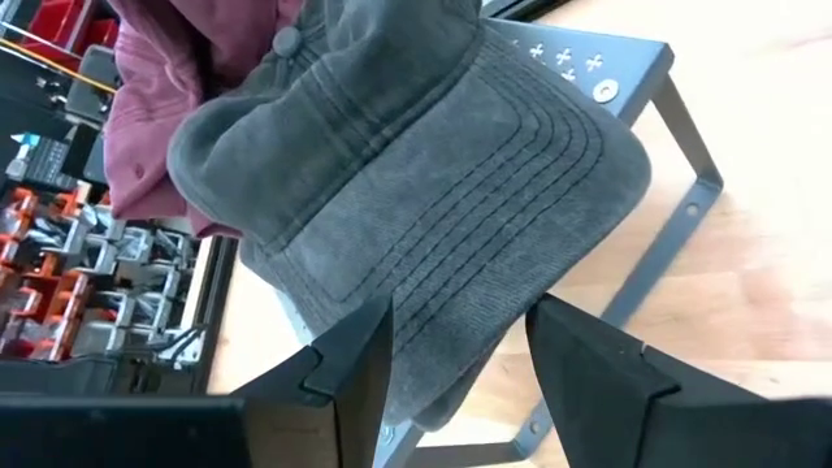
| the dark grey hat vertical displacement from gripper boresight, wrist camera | 29 mm up |
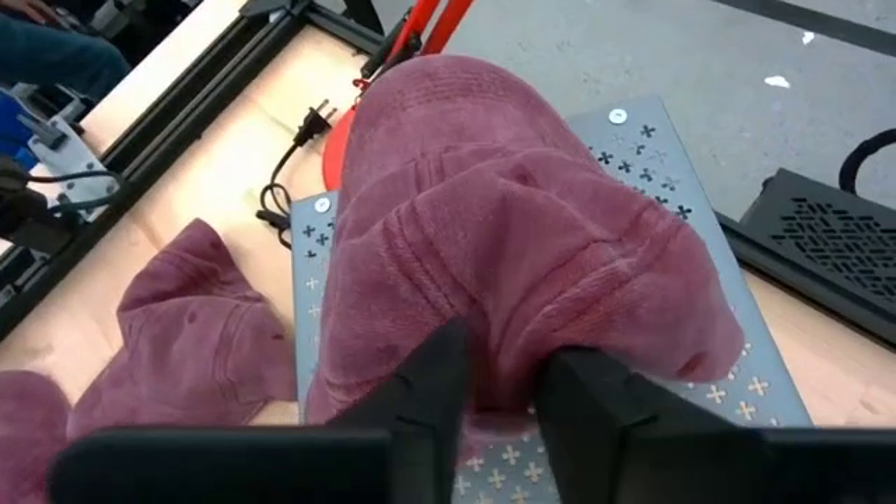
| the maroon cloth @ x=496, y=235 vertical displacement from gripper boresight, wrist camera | 24 mm up |
